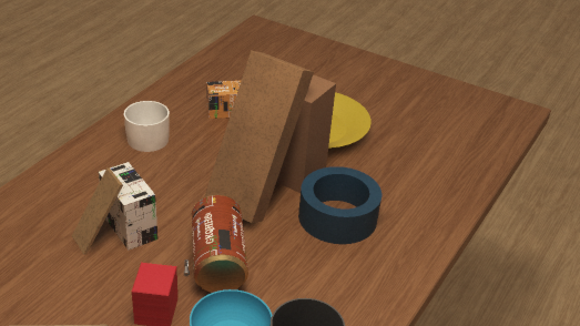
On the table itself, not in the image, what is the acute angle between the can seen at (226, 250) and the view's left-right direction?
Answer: 83 degrees.
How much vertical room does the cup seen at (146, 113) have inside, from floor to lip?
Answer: 4.7 cm.
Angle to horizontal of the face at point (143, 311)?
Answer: 90 degrees.
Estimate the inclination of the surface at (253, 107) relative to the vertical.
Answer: 29 degrees.
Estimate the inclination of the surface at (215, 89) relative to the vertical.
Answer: 88 degrees.
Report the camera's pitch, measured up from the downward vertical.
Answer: 54 degrees.
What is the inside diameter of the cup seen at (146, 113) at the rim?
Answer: 6.4 cm.
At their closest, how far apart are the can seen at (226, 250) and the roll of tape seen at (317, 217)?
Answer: 8.5 cm.
